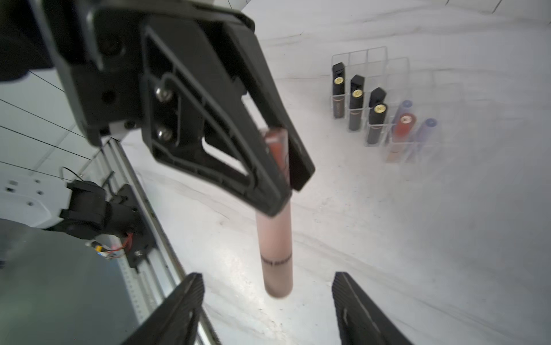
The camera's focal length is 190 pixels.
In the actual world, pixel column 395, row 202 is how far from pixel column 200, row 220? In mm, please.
355 mm
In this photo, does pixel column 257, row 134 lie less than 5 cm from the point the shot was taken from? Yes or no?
no
